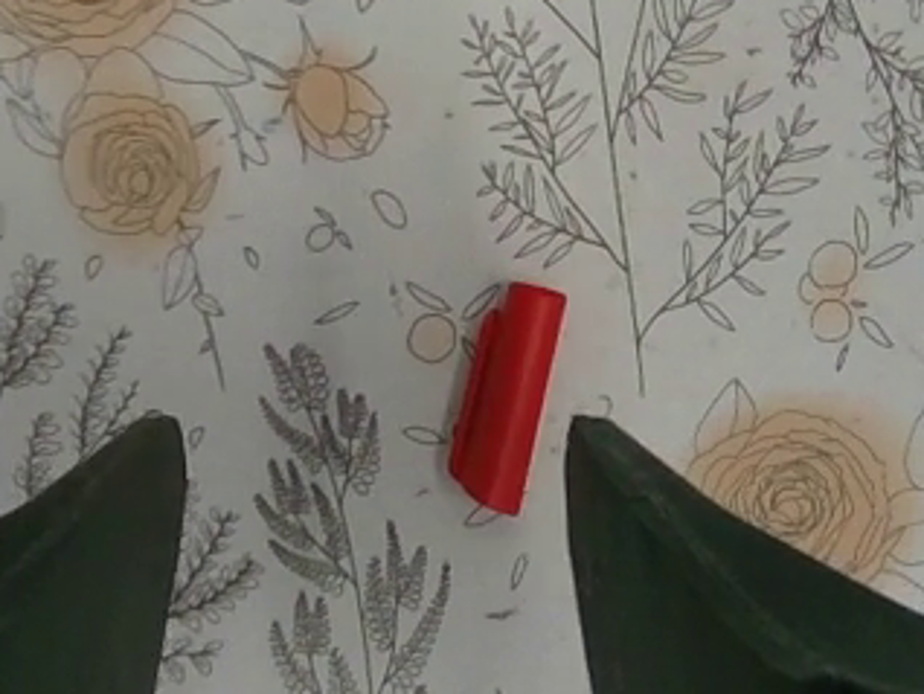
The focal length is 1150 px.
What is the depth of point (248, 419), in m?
0.217
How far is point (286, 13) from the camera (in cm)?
21.0
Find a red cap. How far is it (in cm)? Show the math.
Location: (504, 405)
Opposite edges: (479, 504), (528, 286)
Apparent size = sqrt((528 - 479)^2 + (504 - 286)^2) = 223 px
Actual size ≈ 4.1 cm
Depth = focal length * actual size / apparent size = 1150 * 4.1 / 223 = 21.1 cm
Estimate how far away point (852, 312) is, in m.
0.216
